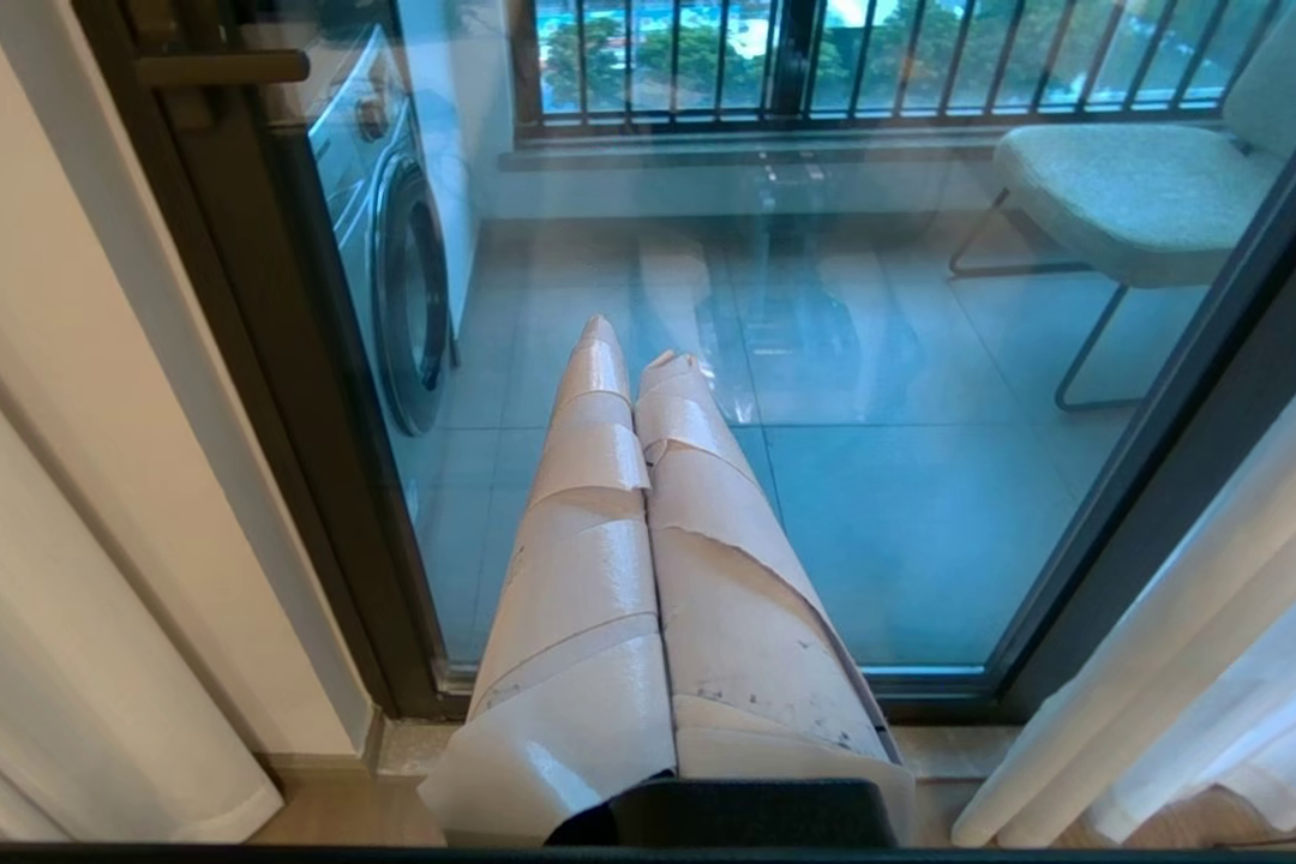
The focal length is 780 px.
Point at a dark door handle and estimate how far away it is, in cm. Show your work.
Location: (222, 69)
Opposite edges: (137, 72), (310, 66)
Size in the image = sqrt((310 - 137)^2 + (72 - 66)^2) = 173 px
Real size: about 12.2 cm
Distance = focal length * real size / size in the image = 780 * 12.2 / 173 = 55.0 cm
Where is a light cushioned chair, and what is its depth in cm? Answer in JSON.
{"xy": [1126, 192], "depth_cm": 64.8}
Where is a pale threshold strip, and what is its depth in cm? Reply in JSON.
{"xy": [401, 744], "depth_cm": 122.3}
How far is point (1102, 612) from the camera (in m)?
0.979
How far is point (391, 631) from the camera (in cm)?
109.3
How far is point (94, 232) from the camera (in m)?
0.574
